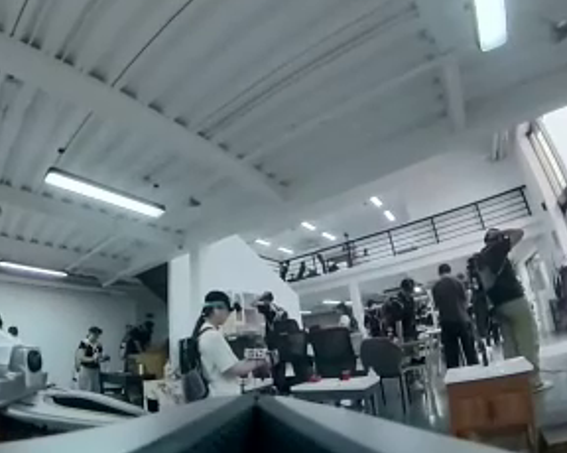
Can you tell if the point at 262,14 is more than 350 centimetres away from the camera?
no

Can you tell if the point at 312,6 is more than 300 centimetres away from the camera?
no

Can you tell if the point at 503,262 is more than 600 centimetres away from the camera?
no

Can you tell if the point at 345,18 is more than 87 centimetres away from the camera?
yes

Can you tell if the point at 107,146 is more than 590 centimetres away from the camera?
no

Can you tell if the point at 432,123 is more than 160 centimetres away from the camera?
yes

